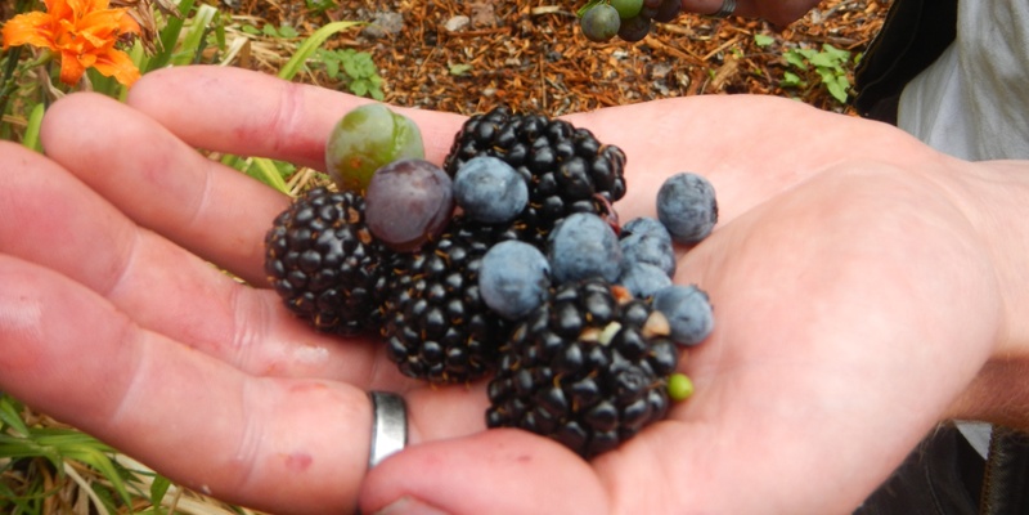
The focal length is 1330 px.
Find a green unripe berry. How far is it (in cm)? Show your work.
Position in the image: (369, 144)
Edges: (326, 169), (413, 121)
Apparent size = √((413 − 326)² + (169 − 121)²) = 99 px
True size ≈ 1.8 cm
Depth = focal length × true size ÷ apparent size = 1330 × 1.8 ÷ 99 = 24.2 cm
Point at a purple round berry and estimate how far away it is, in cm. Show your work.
Position in the image: (408, 204)
Edges: (377, 237), (440, 168)
Apparent size = √((440 − 377)² + (237 − 168)²) = 93 px
True size ≈ 1.6 cm
Depth = focal length × true size ÷ apparent size = 1330 × 1.6 ÷ 93 = 22.9 cm
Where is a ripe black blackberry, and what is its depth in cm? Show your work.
Position in the image: (584, 370)
Edges: (486, 419), (666, 328)
Apparent size = √((666 − 486)² + (419 − 328)²) = 202 px
True size ≈ 3.0 cm
Depth = focal length × true size ÷ apparent size = 1330 × 3.0 ÷ 202 = 19.8 cm
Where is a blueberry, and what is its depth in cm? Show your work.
Position in the image: (513, 278)
Edges: (508, 318), (519, 241)
Apparent size = √((519 − 508)² + (318 − 241)²) = 78 px
True size ≈ 1.2 cm
Depth = focal length × true size ÷ apparent size = 1330 × 1.2 ÷ 78 = 20.5 cm
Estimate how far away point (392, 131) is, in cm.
23.8
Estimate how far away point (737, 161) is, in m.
0.256
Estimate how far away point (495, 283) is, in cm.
21.2
